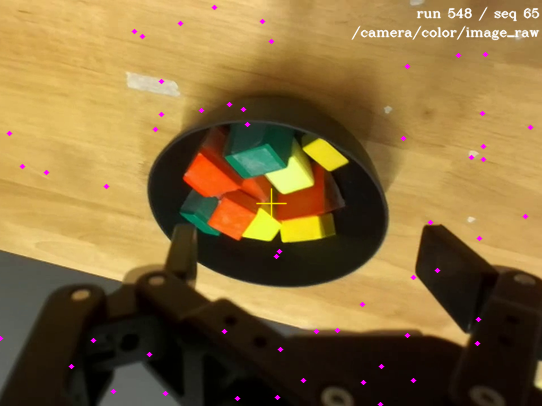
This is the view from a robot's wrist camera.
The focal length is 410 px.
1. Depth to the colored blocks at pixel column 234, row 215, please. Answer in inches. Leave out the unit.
12.1
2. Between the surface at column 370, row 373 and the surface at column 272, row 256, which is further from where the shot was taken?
surface at column 272, row 256
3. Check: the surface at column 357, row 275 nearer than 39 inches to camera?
Yes
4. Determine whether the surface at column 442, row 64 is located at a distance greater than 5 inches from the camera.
Yes
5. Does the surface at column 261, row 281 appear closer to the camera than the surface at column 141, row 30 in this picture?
No
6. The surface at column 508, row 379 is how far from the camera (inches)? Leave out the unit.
3.0
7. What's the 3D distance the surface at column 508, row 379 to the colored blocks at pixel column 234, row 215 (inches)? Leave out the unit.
9.6
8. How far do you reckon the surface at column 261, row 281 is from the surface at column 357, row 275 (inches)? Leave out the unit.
4.9
